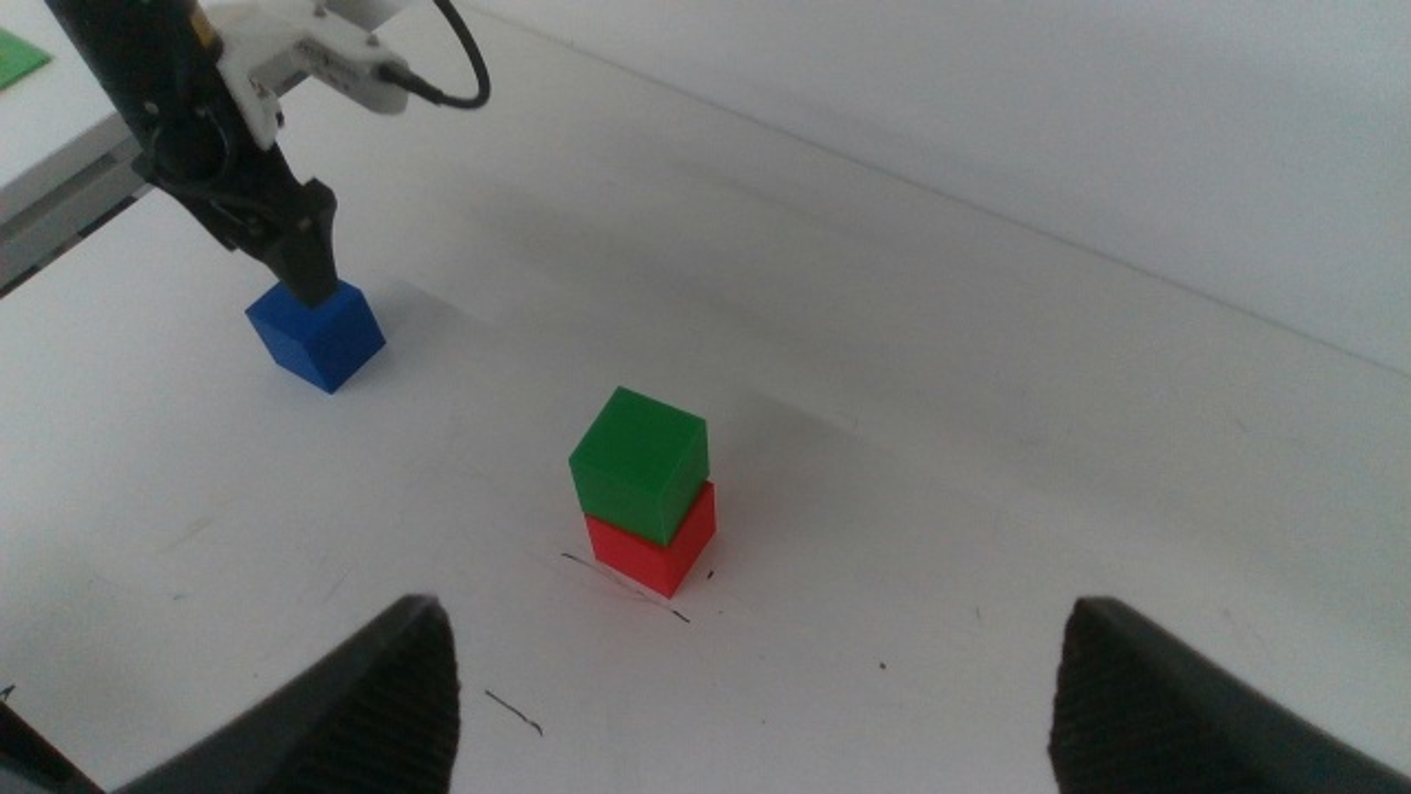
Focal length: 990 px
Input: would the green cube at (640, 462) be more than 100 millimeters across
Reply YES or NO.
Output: NO
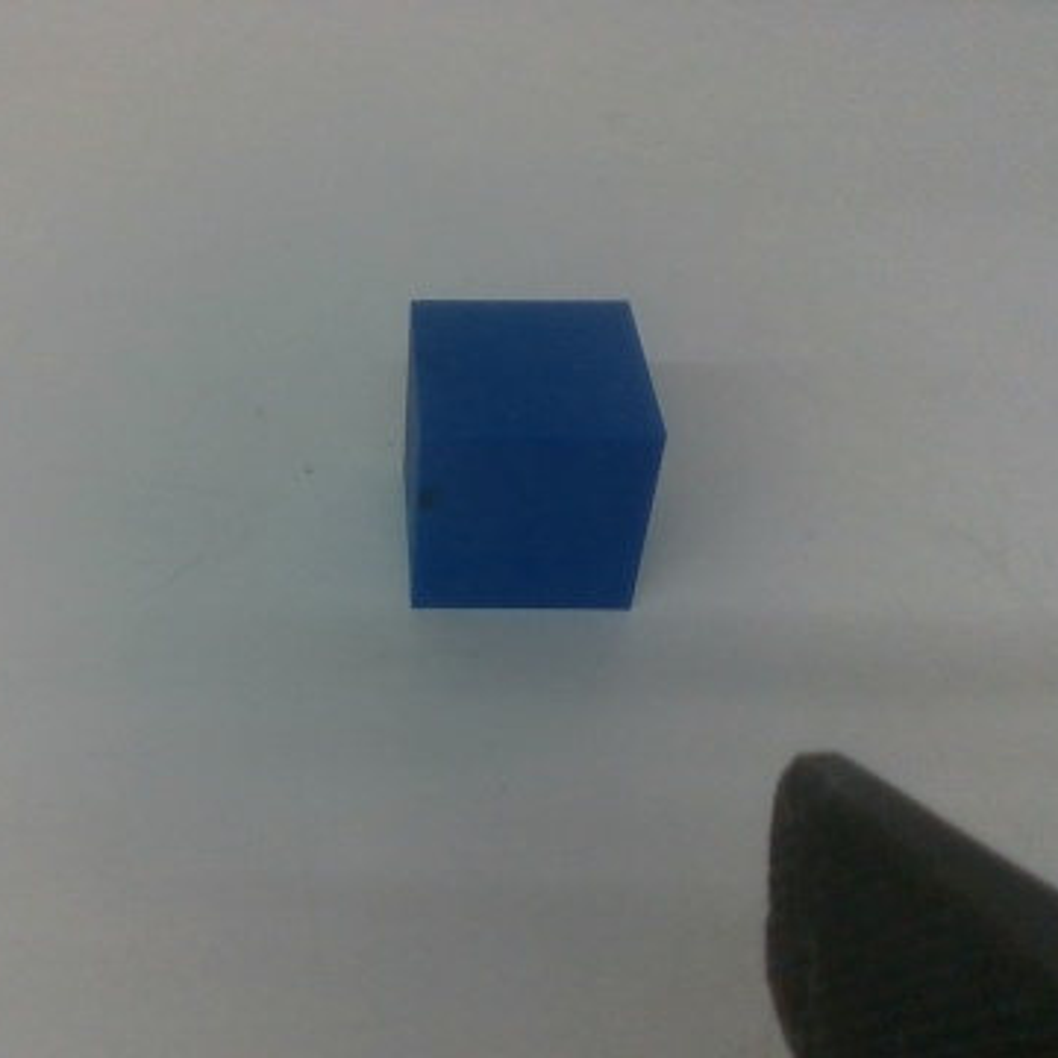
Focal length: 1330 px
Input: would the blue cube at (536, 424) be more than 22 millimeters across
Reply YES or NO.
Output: YES
